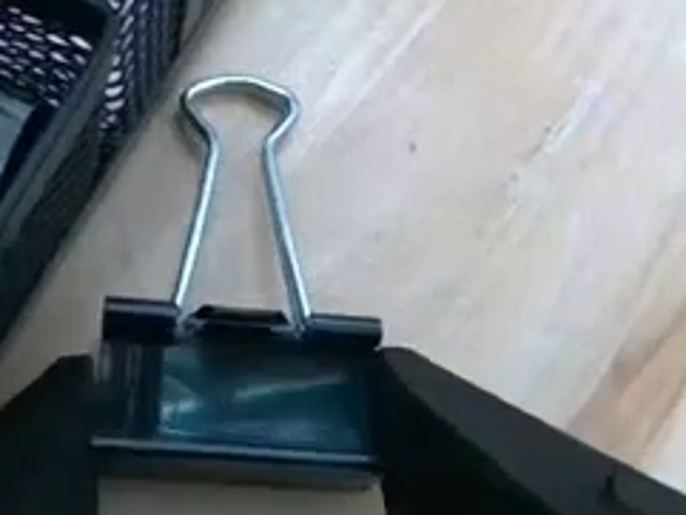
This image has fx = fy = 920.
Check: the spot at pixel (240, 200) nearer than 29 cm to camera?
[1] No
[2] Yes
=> 2
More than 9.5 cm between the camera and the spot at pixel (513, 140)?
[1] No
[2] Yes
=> 2
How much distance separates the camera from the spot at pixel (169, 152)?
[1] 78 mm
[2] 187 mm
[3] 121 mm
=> 3
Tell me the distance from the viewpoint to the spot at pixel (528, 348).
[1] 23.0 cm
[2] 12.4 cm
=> 2
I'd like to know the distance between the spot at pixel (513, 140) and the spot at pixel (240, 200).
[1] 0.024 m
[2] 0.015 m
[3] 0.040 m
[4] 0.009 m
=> 3
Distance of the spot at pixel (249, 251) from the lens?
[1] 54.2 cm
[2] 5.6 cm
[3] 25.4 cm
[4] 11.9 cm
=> 4
